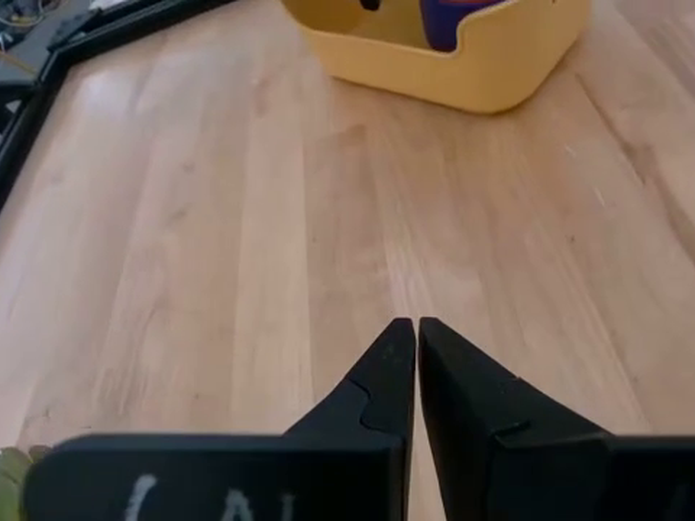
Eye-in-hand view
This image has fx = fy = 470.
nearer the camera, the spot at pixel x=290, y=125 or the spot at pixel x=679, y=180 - The spot at pixel x=679, y=180
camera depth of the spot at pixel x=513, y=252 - 240 mm
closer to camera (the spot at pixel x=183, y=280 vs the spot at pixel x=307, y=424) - The spot at pixel x=307, y=424
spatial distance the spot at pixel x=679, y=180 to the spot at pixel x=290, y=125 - 263 mm
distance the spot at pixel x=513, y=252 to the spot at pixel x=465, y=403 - 185 mm
